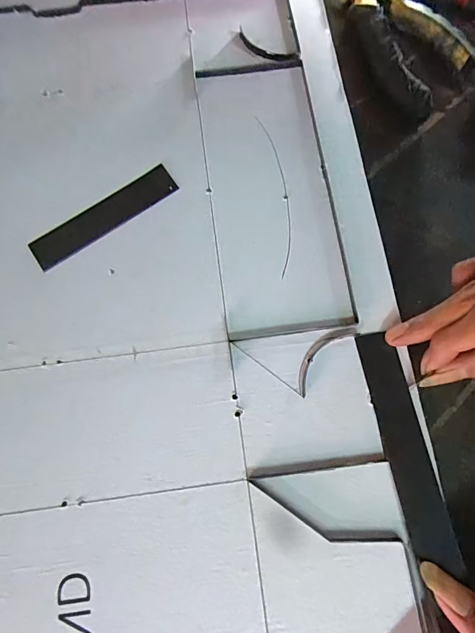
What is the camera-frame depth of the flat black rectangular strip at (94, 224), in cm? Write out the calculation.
Edge pixels: (35, 259), (171, 177)
Physical size across the view ≈ 10.7 cm
Size in the image = sqrt((171 - 35)^2 + (259 - 177)^2) = 159 px
Focal length ≈ 390 px
Depth = focal length * physical size / size in the image = 390 * 10.7 / 159 = 26.2 cm
